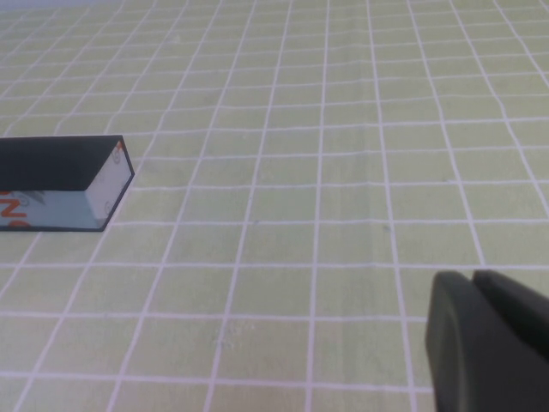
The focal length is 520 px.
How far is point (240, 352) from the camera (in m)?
0.289
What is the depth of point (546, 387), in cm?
7.1
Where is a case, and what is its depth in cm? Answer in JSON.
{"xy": [56, 164], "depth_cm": 38.0}
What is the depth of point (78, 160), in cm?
38.1
